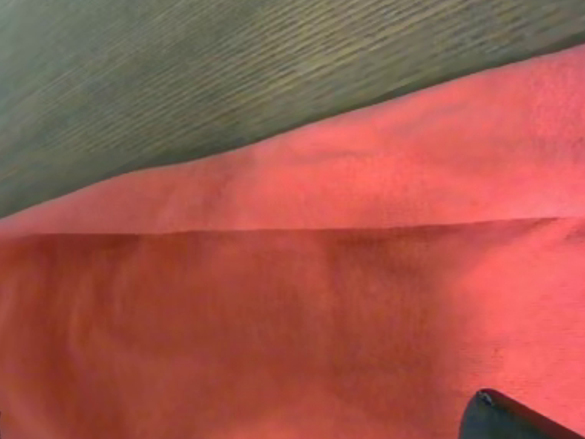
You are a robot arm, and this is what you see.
Q1. So how far away from us is the spot at pixel column 249, row 5 in this picture?
A1. ~7.6 inches

Q2. What's the range from the camera to the spot at pixel column 458, row 335?
A2. ~5.5 inches

Q3. Depth estimate for the spot at pixel column 559, row 349, please.
A3. ~5.2 inches

Q4. Tell me if the spot at pixel column 33, row 307 is beyond 10 inches from the camera. Yes or no?
A4. No

Q5. Would the spot at pixel column 436, row 237 be farther from the viewpoint than the spot at pixel column 398, row 13? Yes or no?
A5. No

Q6. How far would I have to move to get from the spot at pixel column 436, row 237 to the spot at pixel column 249, row 5 in a straight line?
A6. ~4.5 inches

